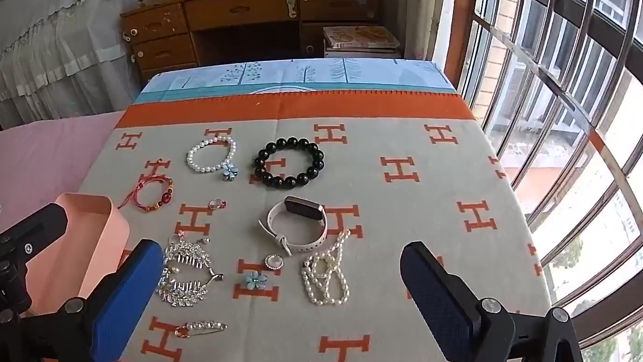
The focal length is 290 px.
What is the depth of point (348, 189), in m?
0.34
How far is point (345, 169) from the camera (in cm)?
36.6
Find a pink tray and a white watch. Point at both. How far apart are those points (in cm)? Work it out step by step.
Pink tray: pixel (72, 265), depth: about 29.4 cm
White watch: pixel (298, 206), depth: about 31.3 cm
Offset in the image plane: about 31.5 cm
Depth offset = 31.3 - 29.4 = 1.9 cm
Distance = sqrt(offset in the image plane^2 + depth offset^2) = sqrt(31.5^2 + 1.9^2) = 31.6 cm
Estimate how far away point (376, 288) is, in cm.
25.4
